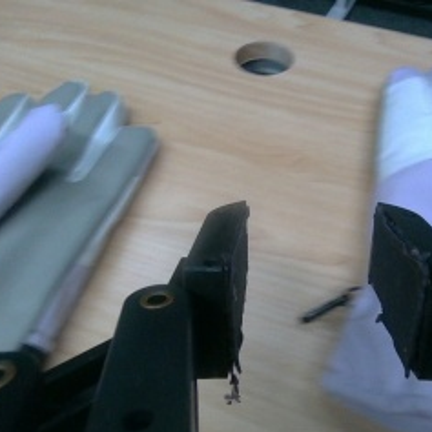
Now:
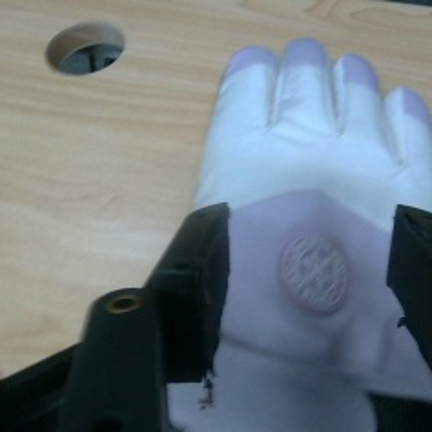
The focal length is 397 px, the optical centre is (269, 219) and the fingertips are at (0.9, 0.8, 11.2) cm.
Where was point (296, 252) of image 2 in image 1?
out of view
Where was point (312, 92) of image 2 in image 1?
out of view
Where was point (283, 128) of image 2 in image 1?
out of view
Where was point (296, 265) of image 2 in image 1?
out of view
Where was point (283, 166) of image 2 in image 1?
out of view
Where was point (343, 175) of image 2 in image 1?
out of view
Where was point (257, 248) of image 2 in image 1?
out of view
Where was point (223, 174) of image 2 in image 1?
[407, 139]
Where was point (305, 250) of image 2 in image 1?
out of view
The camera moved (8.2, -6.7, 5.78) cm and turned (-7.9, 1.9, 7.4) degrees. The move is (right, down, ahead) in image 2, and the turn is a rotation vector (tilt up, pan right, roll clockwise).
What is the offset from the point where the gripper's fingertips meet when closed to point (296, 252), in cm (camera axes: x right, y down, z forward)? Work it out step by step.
In image 1: out of view, so can't triangulate
Estimated depth ≈ 14.0 cm
Right of the camera = (x - centre x) × depth / focal length = (296 - 269) × 14.0 / 397 = 1.0 cm
Down from the camera = (y - centre y) × depth / focal length = (252 - 219) × 14.0 / 397 = 1.2 cm
Offset = (right, down, depth) - fingertips = (1.0, 1.2, 14.0) - (0.9, 0.8, 11.2) = (0.1, 0.4, 2.8) cm
Is that point where the fingertips would close? no
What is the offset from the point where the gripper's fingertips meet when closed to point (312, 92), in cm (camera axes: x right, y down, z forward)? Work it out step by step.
In image 1: out of view, so can't triangulate
Estimated depth ≈ 18.0 cm
Right of the camera = (x - centre x) × depth / focal length = (312 - 269) × 18.0 / 397 = 1.9 cm
Down from the camera = (y - centre y) × depth / focal length = (92 - 219) × 18.0 / 397 = -5.8 cm
Offset = (right, down, depth) - fingertips = (1.9, -5.8, 18.0) - (0.9, 0.8, 11.2) = (1.0, -6.6, 6.8) cm
Is that point where the fingertips would close? no
